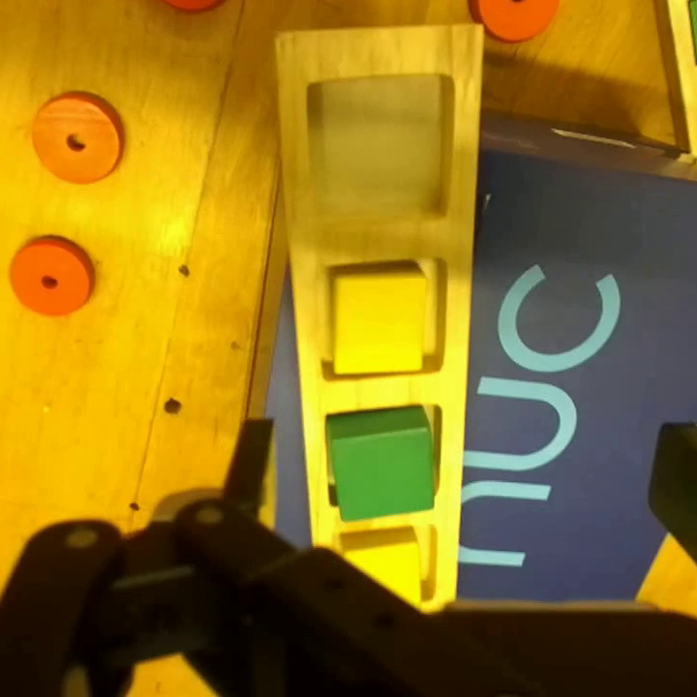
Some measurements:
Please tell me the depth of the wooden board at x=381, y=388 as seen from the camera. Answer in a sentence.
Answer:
The distance between the lens and the wooden board at x=381, y=388 is 23.0 cm.
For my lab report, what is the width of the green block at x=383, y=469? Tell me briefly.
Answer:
The green block at x=383, y=469 is roughly 3.4 cm across.
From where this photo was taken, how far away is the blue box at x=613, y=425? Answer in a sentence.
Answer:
The distance between the lens and the blue box at x=613, y=425 is 26.4 cm.
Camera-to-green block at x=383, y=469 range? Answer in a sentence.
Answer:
Along the camera's viewing axis, the green block at x=383, y=469 is 23.1 cm out.
